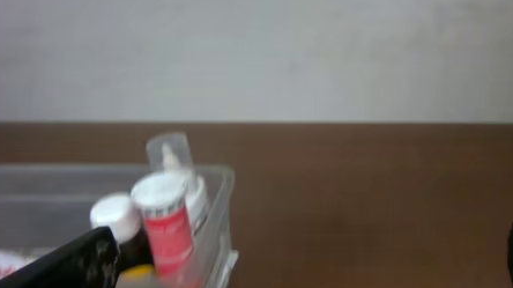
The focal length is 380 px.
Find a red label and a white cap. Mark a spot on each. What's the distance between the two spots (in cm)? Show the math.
Red label: pixel (169, 228), depth ~ 23.5 cm
White cap: pixel (114, 214), depth ~ 25.9 cm
Difference in the image plane ~ 4.6 cm
Depth difference = 25.9 - 23.5 = 2.4 cm
Distance = sqrt(difference in the image plane**2 + depth difference**2) = sqrt(4.6**2 + 2.4**2) = 5.2 cm
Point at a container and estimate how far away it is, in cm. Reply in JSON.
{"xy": [5, 207], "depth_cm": 37.0}
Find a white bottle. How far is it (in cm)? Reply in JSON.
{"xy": [198, 205], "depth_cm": 29.3}
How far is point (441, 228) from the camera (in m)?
0.394
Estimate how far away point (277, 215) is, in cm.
42.5
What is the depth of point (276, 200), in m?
0.451
